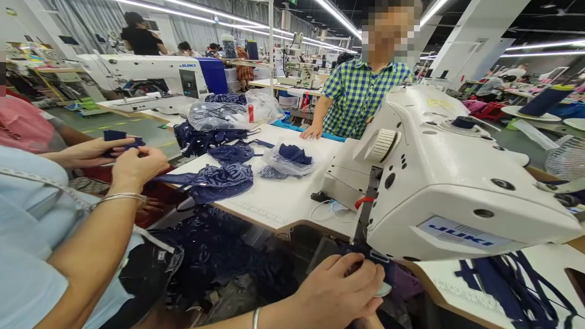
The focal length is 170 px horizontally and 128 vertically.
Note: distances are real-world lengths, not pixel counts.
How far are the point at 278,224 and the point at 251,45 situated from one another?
104.7cm

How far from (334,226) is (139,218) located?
770 mm

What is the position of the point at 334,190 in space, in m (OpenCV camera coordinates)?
(0.117, 0.091, 0.482)

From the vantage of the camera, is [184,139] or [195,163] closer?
[195,163]

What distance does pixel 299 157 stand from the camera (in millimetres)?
631

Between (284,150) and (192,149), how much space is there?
446 mm

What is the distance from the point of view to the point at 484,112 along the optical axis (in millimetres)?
4576

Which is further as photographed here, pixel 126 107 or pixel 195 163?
pixel 126 107

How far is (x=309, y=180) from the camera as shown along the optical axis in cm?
58.4

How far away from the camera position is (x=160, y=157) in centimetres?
36.4

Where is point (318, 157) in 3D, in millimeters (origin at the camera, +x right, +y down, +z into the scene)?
(98, -36, 635)

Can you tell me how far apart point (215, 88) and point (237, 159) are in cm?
83.0

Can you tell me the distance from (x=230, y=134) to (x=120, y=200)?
518 millimetres

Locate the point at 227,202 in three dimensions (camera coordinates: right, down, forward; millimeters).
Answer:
(-179, 137, 502)

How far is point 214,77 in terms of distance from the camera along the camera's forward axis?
1038 millimetres

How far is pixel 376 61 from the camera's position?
29.50 inches

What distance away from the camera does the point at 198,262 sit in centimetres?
61.5

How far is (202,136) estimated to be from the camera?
74.9 cm

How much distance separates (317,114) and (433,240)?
2.804ft

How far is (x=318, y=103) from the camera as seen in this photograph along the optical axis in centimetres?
90.8
